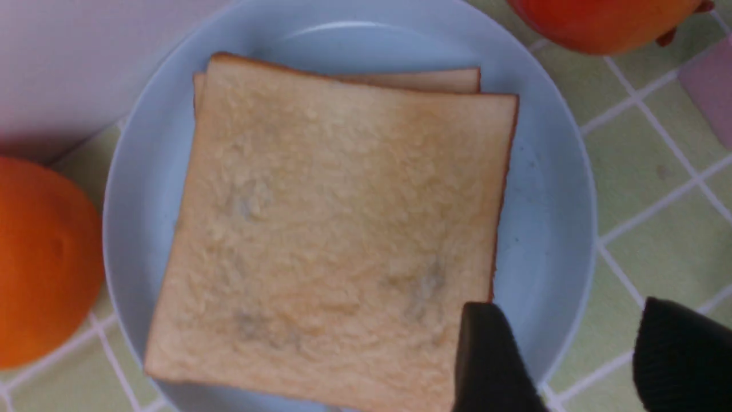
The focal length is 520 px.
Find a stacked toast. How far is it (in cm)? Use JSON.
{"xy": [338, 229], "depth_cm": 18.5}
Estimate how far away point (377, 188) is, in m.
0.187
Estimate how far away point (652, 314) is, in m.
0.112
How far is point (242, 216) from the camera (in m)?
0.189
